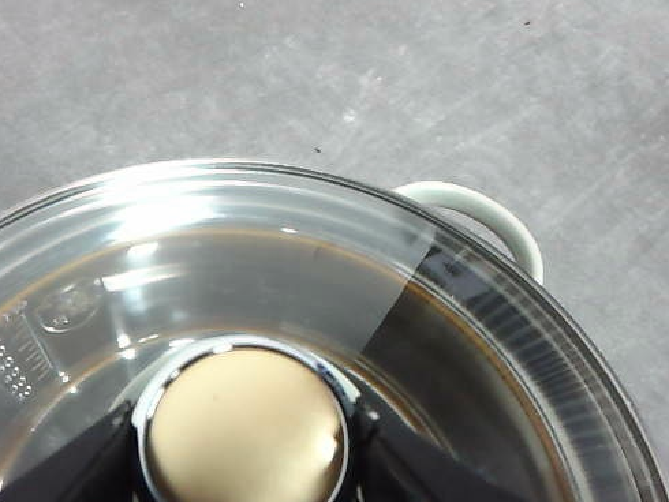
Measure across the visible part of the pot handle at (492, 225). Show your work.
Real span ≈ 5.3 cm
Edges: (422, 181), (541, 257)
Span in the image = √((541 − 422)² + (257 − 181)²) = 141 px
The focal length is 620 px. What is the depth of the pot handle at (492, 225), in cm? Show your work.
Depth = focal length × real span / span in the image = 620 × 5.3 / 141 = 23.3 cm
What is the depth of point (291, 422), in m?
0.115
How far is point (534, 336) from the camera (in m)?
0.202
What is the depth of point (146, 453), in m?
0.114
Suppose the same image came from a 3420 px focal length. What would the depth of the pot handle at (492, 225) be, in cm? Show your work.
Depth = focal length × real span / span in the image = 3420 × 5.3 / 141 = 128.6 cm
